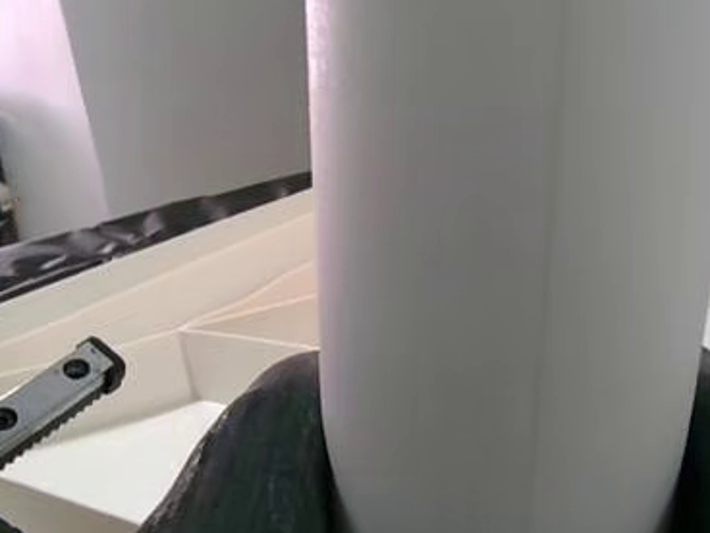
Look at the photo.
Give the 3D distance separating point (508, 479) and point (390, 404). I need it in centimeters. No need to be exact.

~1 centimeter.

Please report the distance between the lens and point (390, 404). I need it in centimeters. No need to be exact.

~6 centimeters.

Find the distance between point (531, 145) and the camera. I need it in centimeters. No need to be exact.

~6 centimeters.

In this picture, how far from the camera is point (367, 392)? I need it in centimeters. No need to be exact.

~7 centimeters.

